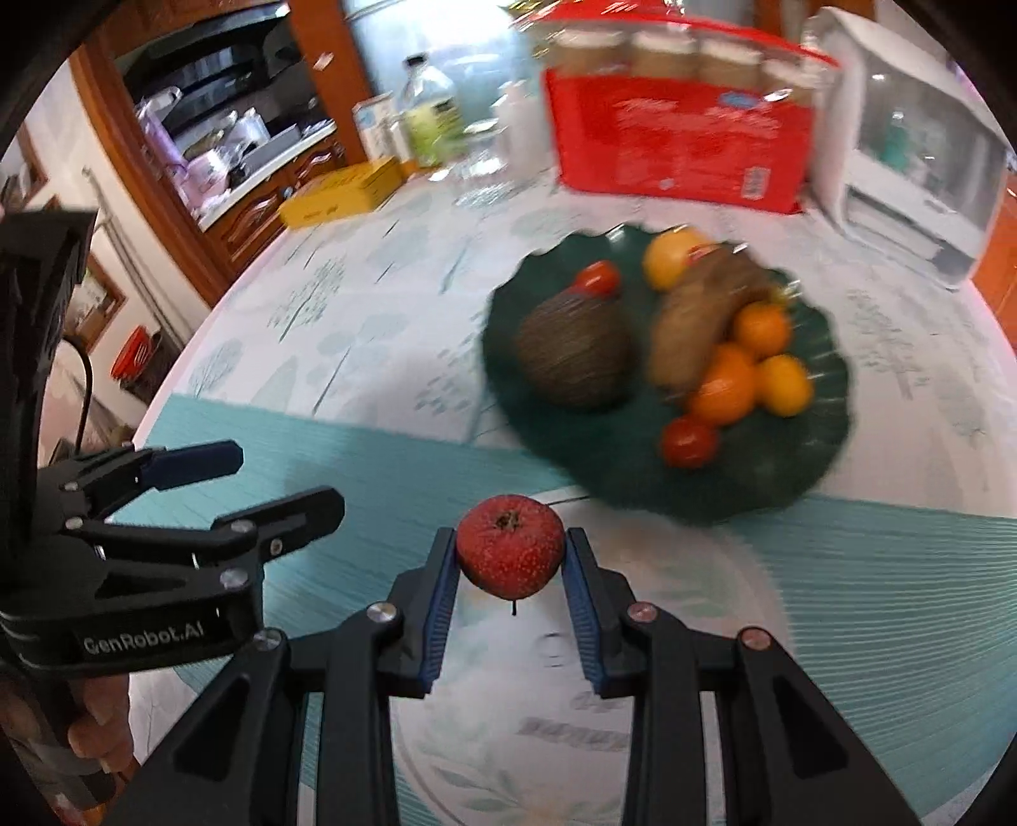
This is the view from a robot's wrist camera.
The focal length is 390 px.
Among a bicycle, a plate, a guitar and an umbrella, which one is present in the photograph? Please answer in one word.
Plate
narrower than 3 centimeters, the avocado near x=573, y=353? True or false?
false
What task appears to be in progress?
Moving a small red fruit
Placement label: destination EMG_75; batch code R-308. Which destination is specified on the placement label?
The specified destination is EMG_75.
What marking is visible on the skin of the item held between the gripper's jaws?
Small pale speckles
